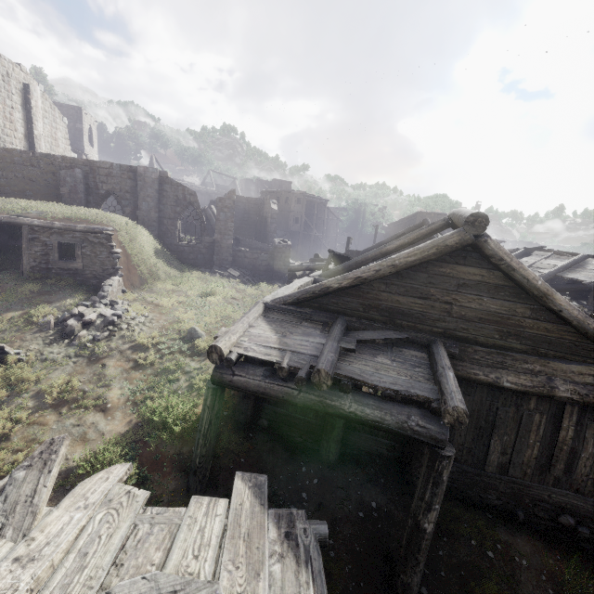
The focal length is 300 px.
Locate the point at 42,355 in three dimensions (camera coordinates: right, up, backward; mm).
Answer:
(-8357, -1903, -9742)

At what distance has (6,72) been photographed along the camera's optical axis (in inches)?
789

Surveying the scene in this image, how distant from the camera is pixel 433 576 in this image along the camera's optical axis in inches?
237

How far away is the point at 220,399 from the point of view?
632 centimetres

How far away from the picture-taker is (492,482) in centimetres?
692

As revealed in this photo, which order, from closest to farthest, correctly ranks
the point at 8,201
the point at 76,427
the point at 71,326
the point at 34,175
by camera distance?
the point at 76,427, the point at 71,326, the point at 8,201, the point at 34,175

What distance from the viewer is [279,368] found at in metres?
5.80

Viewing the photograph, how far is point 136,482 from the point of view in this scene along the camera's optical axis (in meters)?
6.87

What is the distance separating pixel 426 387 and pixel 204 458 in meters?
4.89

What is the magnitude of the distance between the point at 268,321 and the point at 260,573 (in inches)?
195

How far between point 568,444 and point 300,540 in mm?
6431

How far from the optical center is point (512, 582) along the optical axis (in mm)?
5840

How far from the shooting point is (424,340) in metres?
6.92

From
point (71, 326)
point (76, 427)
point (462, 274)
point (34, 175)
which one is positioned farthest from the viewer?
point (34, 175)

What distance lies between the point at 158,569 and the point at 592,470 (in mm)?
8434

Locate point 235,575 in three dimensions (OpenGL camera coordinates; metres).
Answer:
(-0.60, -2.73, -2.91)

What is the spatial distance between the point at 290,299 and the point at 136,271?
11356mm

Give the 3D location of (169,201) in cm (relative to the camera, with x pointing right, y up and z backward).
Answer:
(-930, 693, -2164)

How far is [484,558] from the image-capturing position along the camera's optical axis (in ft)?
20.4

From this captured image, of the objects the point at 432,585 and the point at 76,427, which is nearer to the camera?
the point at 432,585

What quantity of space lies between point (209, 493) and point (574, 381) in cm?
828

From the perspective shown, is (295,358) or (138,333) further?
(138,333)

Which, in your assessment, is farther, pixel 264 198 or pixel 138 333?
pixel 264 198
